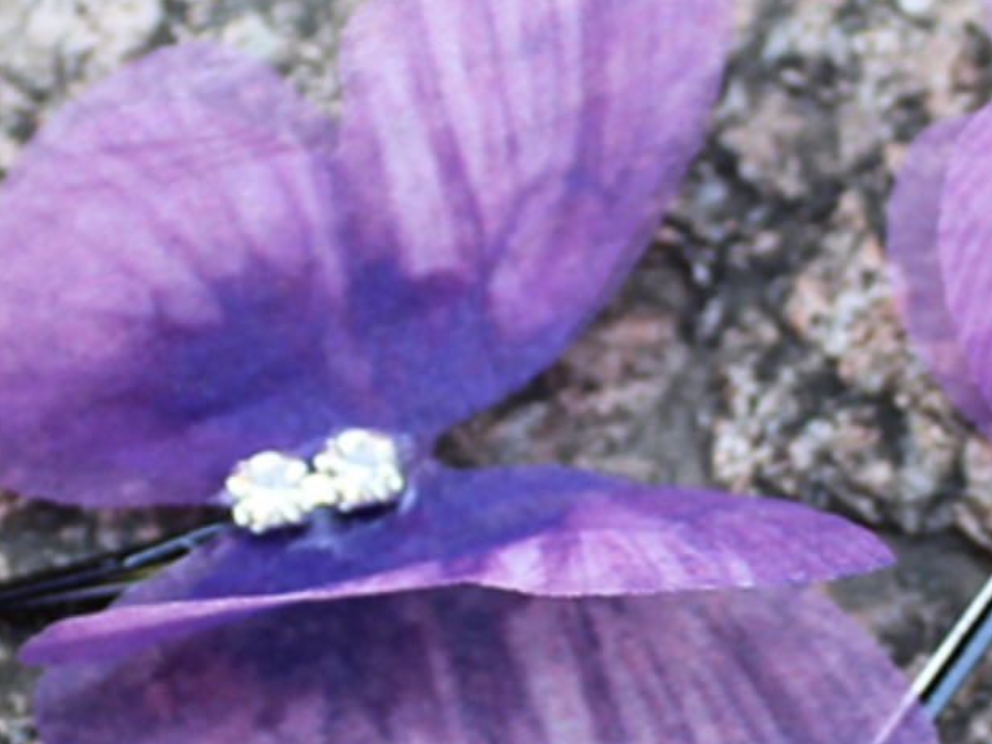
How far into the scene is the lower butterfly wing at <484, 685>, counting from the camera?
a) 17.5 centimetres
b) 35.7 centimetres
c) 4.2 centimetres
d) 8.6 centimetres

a

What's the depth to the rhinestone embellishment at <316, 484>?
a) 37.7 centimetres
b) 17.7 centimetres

b

